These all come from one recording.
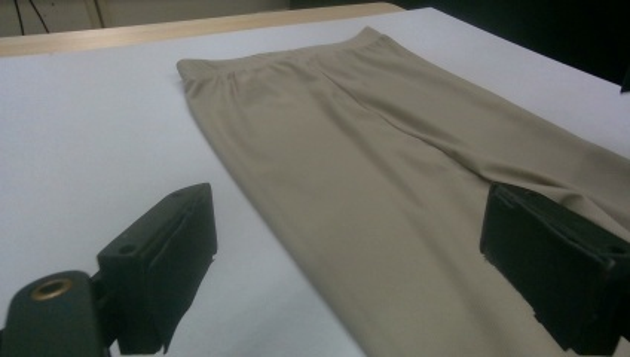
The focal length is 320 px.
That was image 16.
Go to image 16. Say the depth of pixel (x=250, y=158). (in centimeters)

22.8

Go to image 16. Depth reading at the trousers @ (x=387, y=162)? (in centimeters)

25.0

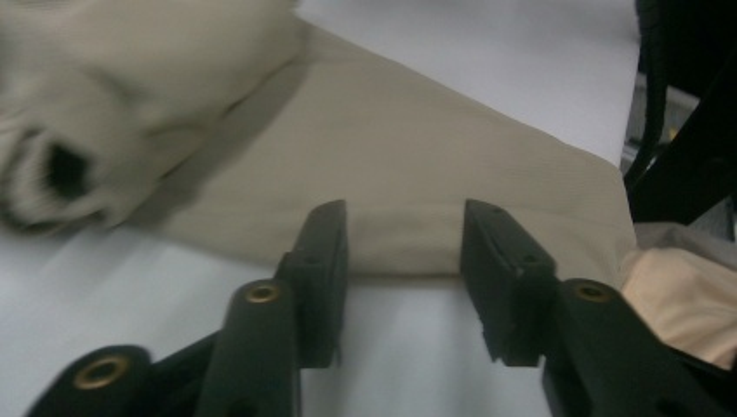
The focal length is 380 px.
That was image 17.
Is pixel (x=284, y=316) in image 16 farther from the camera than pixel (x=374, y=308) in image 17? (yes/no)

yes

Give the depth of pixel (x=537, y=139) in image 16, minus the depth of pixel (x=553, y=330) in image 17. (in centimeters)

24.8

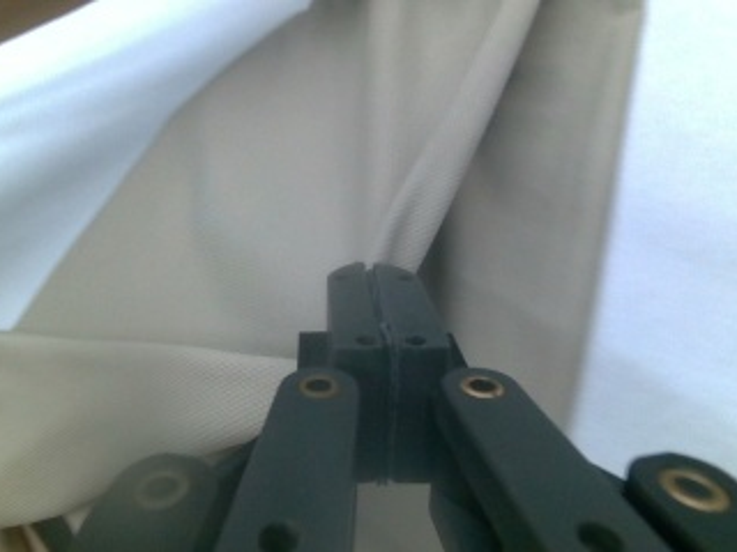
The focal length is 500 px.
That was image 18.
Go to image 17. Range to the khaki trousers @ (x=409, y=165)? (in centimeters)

14.3

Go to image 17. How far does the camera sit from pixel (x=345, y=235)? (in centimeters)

9.5

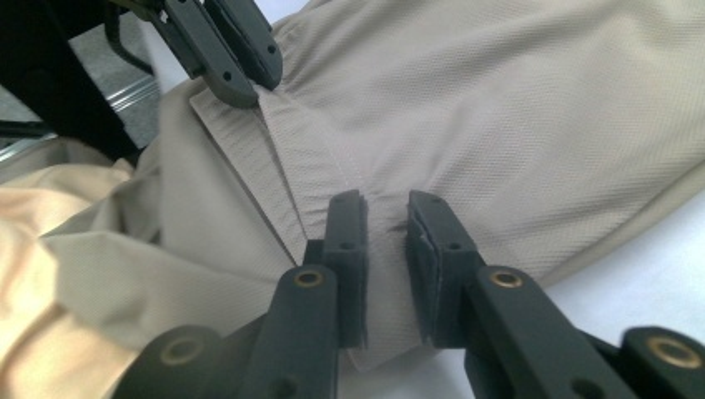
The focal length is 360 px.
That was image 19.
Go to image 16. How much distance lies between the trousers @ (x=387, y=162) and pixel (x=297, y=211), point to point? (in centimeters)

8.9

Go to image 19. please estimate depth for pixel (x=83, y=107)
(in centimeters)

38.0

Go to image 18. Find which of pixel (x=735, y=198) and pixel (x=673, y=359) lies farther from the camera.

pixel (x=735, y=198)

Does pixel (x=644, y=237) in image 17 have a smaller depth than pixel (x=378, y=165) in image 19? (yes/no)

no

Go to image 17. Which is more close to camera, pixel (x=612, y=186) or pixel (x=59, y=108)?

pixel (x=59, y=108)

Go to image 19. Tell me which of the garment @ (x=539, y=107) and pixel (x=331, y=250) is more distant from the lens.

garment @ (x=539, y=107)

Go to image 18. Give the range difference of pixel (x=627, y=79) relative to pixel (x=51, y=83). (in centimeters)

-10.9

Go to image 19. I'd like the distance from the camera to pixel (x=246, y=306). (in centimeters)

10.1

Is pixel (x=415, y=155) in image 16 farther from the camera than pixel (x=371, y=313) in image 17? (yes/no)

yes

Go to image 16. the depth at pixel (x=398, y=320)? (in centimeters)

16.3

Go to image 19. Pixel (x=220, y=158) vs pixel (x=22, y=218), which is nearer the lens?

pixel (x=220, y=158)

